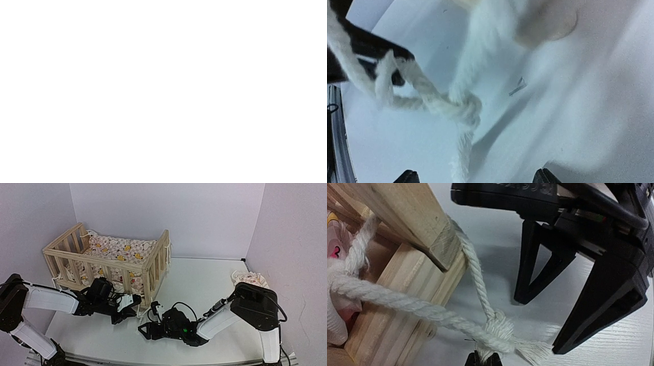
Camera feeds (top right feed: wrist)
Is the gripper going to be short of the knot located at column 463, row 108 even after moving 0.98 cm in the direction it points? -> Yes
